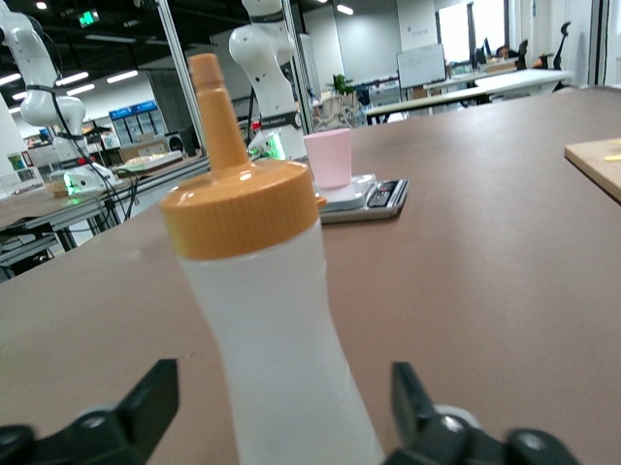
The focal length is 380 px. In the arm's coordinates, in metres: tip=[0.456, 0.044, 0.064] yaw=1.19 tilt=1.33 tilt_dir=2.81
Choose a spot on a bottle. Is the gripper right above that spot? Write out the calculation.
Bottle: pixel (245, 227)
Spot straight below the gripper: (288, 370)
Offset right in the picture: about 0.008 m (as if seen from straight overhead; perspective puts the point's pixel left of the landing spot)
Offset up in the picture: about -0.031 m (as if seen from straight overhead; perspective puts the point's pixel above the landing spot)
Picture right, in the arm's axes = (cos(yaw), sin(yaw)) = (cos(1.19), sin(1.19)) = (0.372, 0.928)
Picture up, in the arm's axes = (-sin(yaw), cos(yaw)) = (-0.928, 0.372)
Move = offset right * picture right + offset up * picture up = 0.008 * (0.372, 0.928) + (-0.031) * (-0.928, 0.372) = (0.032, -0.004) m
Goal = tip + move = (0.456, 0.044) + (0.032, -0.004) = (0.488, 0.040) m
Length of the move = sqrt(0.032^2 + (-0.004)^2) = 0.032 m
Lined up (within 0.02 m)? 0.032 >= 0.02, so no
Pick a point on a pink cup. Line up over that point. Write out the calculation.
Pink cup: pixel (328, 147)
Spot straight below the gripper: (288, 370)
Offset right in the picture: about 0.047 m
Offset up in the picture: about 0.438 m
Picture right, in the arm's axes = (cos(yaw), sin(yaw)) = (cos(1.19), sin(1.19)) = (0.372, 0.928)
Picture up, in the arm's axes = (-sin(yaw), cos(yaw)) = (-0.928, 0.372)
Move = offset right * picture right + offset up * picture up = 0.047 * (0.372, 0.928) + 0.438 * (-0.928, 0.372) = (-0.389, 0.207) m
Goal = tip + move = (0.456, 0.044) + (-0.389, 0.207) = (0.067, 0.251) m
Length of the move = sqrt((-0.389)^2 + 0.207^2) = 0.441 m
Lined up to begin with (within 0.02 m)? 0.441 >= 0.02, so no
